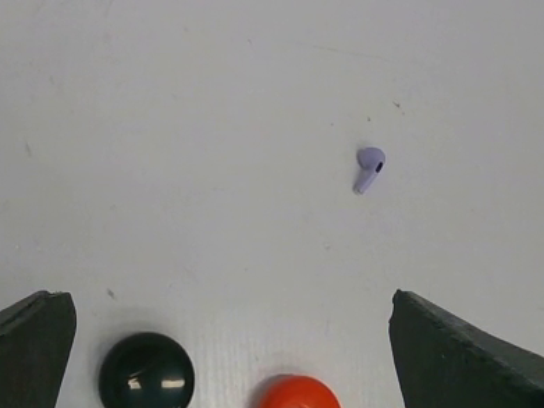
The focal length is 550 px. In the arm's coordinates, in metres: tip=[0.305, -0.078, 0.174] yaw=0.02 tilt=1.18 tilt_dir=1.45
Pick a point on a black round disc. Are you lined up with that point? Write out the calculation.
Black round disc: at (148, 378)
Going straight down, the gripper lands at: (142, 343)
Error right in the image ≈ 0.004 m
Error up in the image ≈ -0.017 m
Image right, in the arm's axes = (cos(yaw), sin(yaw)) = (cos(0.02), sin(0.02)) = (1.000, 0.020)
Image up, in the arm's axes = (-sin(yaw), cos(yaw)) = (-0.020, 1.000)
Move = error right · image right + error up · image up = 0.004 · (1.000, 0.020) + (-0.017) · (-0.020, 1.000) = (0.004, -0.017) m
Goal = tip + move = (0.305, -0.078) + (0.004, -0.017) = (0.309, -0.095) m
Length of the move = √(0.004² + (-0.017)²) = 0.017 m
Lined up (within 0.02 m)? 0.017 < 0.02, so yes
